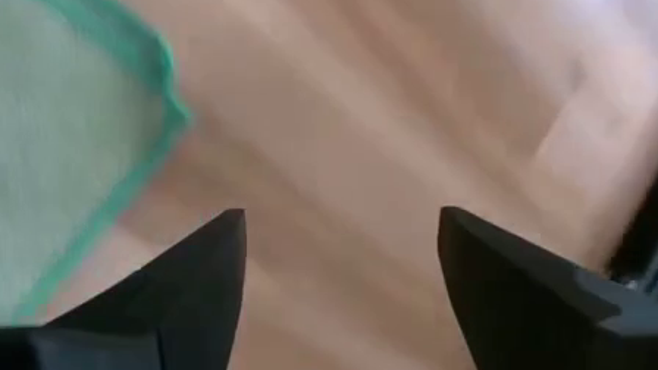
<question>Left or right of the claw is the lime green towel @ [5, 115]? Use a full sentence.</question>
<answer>The side of the gripper that the lime green towel @ [5, 115] is on is the left.</answer>
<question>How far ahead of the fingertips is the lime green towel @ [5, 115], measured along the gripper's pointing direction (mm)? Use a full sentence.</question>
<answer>To be level with the lime green towel @ [5, 115], the gripper must still advance 50 millimetres.</answer>
